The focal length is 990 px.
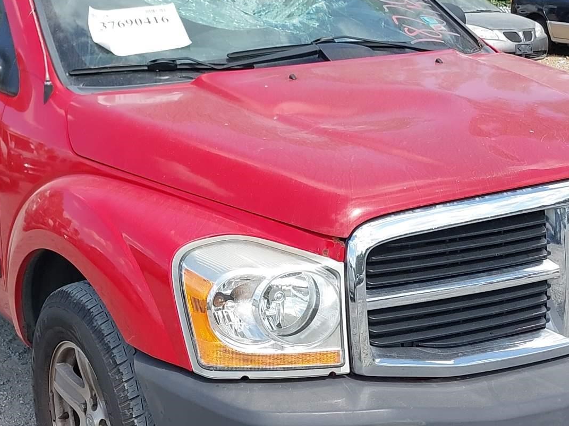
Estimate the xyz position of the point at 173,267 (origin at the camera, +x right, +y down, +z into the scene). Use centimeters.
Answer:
(-27, 13, 241)

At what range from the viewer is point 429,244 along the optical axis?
8.01 ft

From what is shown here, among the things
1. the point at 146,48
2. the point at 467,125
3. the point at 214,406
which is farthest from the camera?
the point at 146,48

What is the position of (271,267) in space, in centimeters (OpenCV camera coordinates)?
(-3, 13, 236)

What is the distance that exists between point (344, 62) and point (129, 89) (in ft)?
2.47

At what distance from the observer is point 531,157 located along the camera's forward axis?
2594 millimetres

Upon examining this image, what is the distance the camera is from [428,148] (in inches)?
102

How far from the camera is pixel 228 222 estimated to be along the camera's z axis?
248 cm

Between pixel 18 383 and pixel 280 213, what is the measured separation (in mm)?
2331

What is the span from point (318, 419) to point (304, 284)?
1.04 feet

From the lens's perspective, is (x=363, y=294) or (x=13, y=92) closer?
(x=363, y=294)

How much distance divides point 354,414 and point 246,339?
1.00 ft

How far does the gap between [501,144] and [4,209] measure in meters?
1.67

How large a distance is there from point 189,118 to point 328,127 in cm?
40

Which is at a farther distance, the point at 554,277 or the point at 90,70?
the point at 90,70

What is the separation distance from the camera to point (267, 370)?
93.2 inches

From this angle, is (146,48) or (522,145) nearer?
(522,145)

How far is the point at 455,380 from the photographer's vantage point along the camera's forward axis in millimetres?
2492

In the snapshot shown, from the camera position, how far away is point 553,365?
8.47 feet

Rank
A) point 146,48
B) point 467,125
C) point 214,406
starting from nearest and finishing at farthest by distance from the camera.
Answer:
point 214,406 → point 467,125 → point 146,48

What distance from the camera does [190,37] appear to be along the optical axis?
3.34m

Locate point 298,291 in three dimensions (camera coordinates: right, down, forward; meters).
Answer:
(0.03, 0.19, 2.36)

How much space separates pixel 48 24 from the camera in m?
3.24
